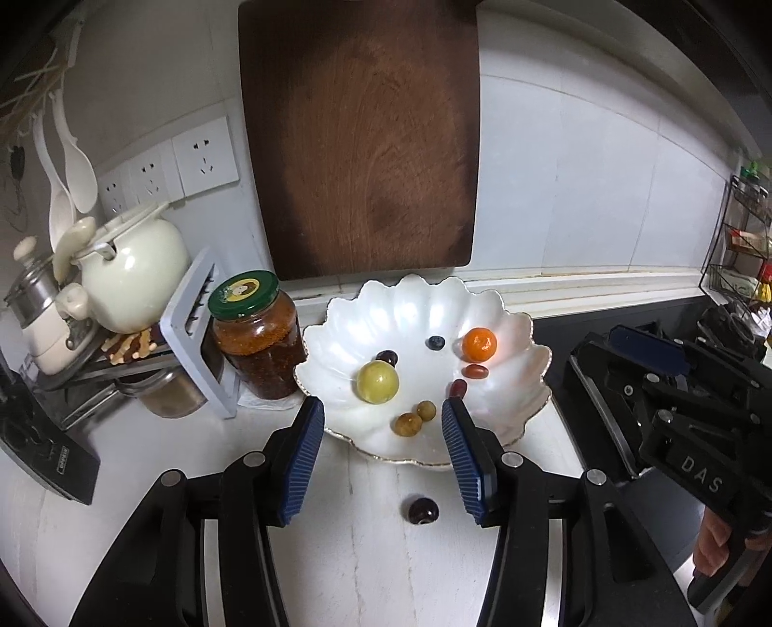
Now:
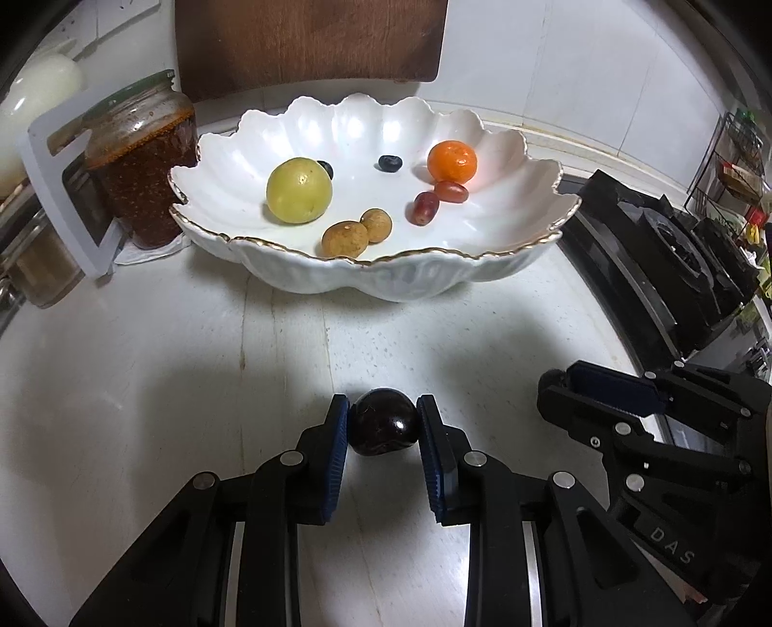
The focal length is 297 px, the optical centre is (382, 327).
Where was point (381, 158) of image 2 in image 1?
[430, 339]
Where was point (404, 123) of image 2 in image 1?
[446, 303]
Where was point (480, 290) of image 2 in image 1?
hidden
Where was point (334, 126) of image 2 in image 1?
[396, 312]
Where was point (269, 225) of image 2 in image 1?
[358, 401]
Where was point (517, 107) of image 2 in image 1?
[537, 261]
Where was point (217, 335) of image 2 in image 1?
[333, 473]
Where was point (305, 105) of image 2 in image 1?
[373, 291]
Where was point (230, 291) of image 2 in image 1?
[338, 446]
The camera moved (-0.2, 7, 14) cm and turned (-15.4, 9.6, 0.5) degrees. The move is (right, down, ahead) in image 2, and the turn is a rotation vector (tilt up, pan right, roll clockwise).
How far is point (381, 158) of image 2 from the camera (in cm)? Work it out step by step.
In image 1: (430, 339)
Lens distortion: too large to triangulate
Estimated depth: about 24.4 cm
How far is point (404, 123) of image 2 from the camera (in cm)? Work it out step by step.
In image 1: (446, 303)
Lens distortion: too large to triangulate
Estimated depth: about 26.3 cm
